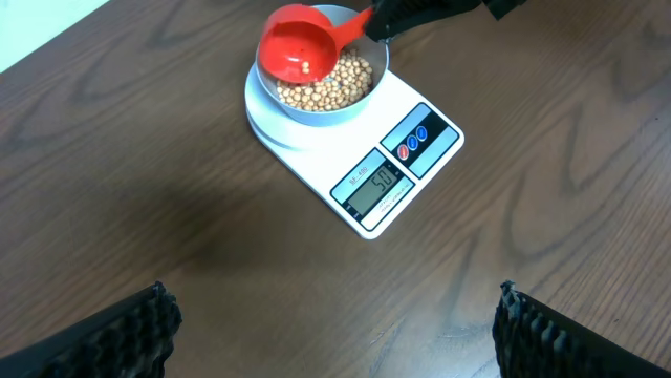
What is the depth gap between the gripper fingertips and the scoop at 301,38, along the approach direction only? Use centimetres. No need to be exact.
23 cm.
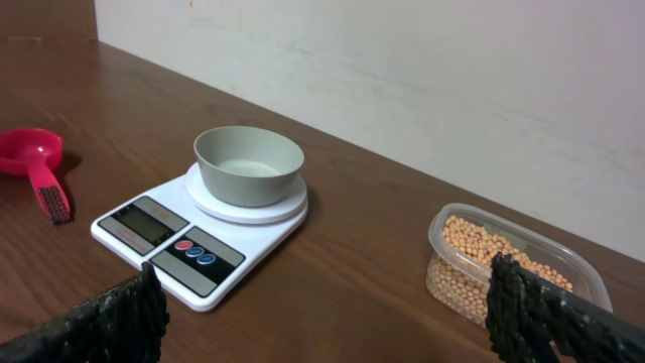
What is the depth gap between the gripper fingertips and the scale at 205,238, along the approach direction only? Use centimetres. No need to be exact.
20 cm.
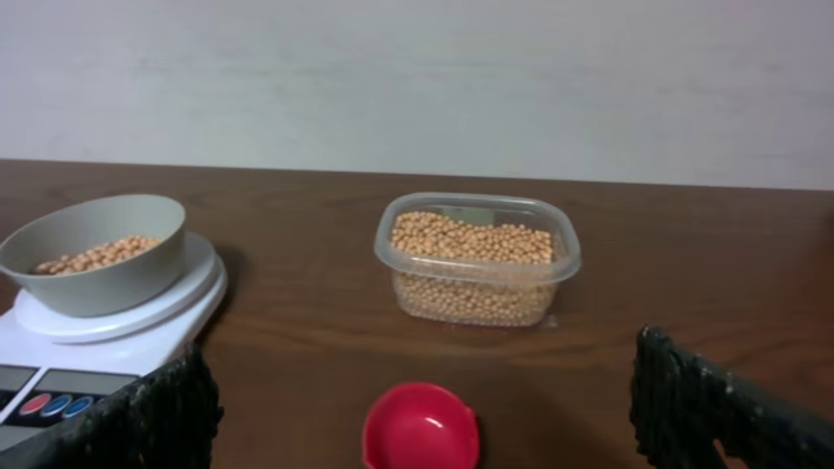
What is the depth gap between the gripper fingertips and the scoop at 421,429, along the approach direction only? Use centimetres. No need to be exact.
11 cm.
